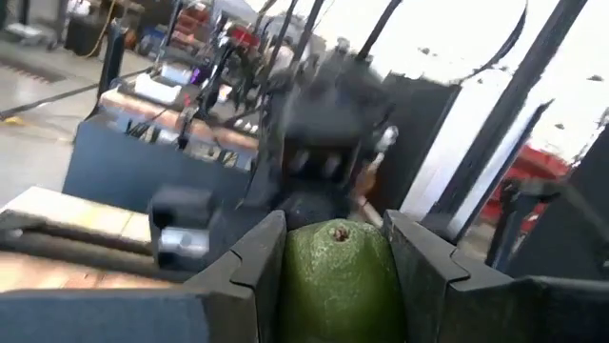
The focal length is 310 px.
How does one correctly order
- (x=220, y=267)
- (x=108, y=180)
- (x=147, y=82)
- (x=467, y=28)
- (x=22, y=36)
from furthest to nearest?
1. (x=22, y=36)
2. (x=467, y=28)
3. (x=147, y=82)
4. (x=108, y=180)
5. (x=220, y=267)

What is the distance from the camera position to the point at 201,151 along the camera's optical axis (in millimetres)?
1495

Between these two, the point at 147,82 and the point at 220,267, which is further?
the point at 147,82

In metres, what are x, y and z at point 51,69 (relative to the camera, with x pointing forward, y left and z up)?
(3.881, 3.242, 1.336)

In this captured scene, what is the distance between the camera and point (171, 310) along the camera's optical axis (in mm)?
35

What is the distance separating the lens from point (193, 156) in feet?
4.764

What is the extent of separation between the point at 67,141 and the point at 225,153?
187.1 centimetres

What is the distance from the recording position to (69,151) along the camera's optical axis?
2401 millimetres

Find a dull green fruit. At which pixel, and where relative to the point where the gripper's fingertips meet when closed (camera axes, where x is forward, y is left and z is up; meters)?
(332, 276), offset (-0.030, 0.003, -0.007)

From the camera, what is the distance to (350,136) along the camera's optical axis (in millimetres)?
172

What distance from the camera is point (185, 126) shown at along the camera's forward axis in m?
1.459

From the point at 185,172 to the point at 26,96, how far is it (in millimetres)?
2673

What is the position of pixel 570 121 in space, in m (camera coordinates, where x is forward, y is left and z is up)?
(3.382, -2.929, 0.584)

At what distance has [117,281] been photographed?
0.507 meters

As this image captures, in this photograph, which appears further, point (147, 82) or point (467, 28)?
point (467, 28)

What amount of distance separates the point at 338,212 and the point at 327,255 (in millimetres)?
111

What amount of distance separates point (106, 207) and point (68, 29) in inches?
222.71

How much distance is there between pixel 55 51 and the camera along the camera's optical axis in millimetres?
4608
